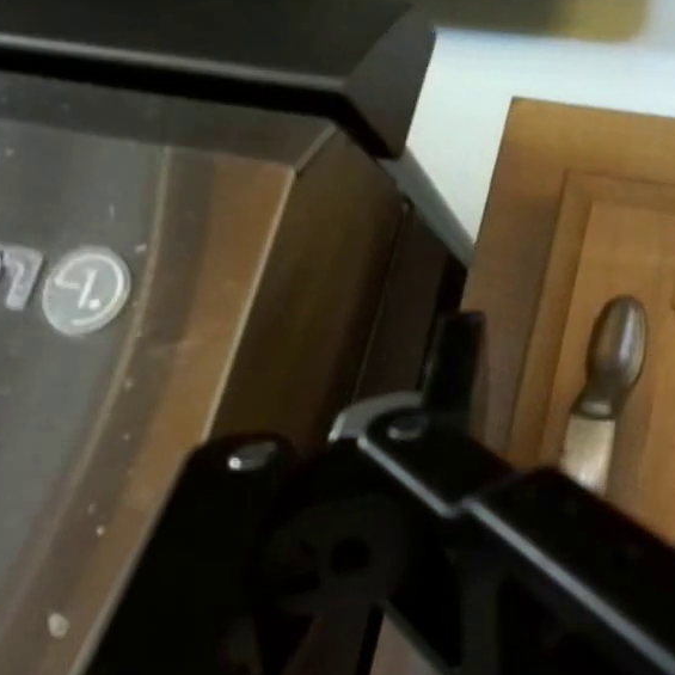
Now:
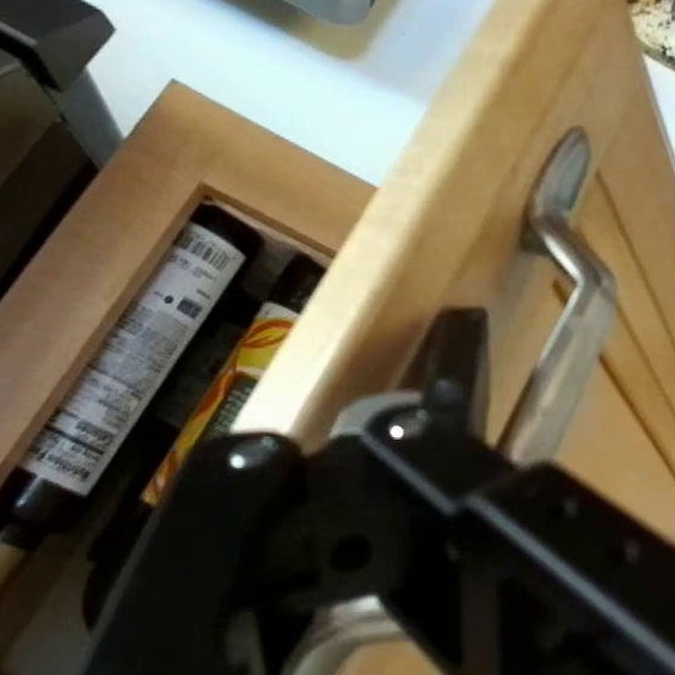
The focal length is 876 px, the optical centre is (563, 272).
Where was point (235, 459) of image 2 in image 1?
on the gripper
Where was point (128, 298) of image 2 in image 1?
hidden
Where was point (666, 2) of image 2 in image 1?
out of view
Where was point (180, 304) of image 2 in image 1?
hidden
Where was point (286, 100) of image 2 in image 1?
hidden
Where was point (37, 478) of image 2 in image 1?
out of view
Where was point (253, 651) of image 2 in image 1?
on the gripper
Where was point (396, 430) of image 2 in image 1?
on the gripper
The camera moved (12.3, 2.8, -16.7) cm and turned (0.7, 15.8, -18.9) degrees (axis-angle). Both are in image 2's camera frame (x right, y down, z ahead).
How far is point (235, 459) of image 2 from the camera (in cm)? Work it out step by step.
Same point in image 1: it moves with the camera, so can't triangulate
Estimated depth: about 10.5 cm
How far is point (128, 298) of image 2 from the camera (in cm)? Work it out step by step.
Same point in image 1: hidden, so can't triangulate
Estimated depth: about 41.4 cm
